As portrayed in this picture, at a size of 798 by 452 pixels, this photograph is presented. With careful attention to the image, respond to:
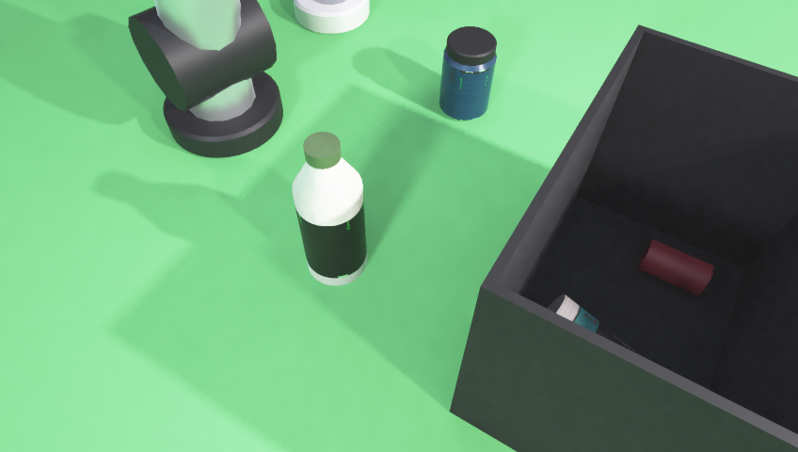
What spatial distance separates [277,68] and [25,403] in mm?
493

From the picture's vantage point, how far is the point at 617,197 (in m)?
0.628

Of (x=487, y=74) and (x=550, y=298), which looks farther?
(x=487, y=74)

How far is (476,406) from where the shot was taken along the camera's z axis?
0.470 m

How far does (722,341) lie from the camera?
554 mm

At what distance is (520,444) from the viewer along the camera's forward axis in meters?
0.478

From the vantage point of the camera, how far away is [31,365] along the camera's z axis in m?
0.534

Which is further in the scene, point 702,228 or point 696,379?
point 702,228

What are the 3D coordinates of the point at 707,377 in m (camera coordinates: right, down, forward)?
(0.284, 0.139, 0.533)

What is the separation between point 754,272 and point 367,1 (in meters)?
0.603

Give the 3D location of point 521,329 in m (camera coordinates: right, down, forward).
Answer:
(0.073, 0.062, 0.345)

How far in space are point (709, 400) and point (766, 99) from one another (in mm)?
293

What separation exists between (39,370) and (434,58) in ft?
1.949

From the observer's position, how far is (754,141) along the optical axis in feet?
1.643

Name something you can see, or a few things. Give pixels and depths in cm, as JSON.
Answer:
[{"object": "cylinder", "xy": [676, 267], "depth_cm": 56.8}, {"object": "jar", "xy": [468, 72], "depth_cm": 66.6}]

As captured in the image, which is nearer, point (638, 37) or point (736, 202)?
point (638, 37)

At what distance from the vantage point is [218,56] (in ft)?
1.970

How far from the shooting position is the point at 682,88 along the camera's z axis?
50.2 cm
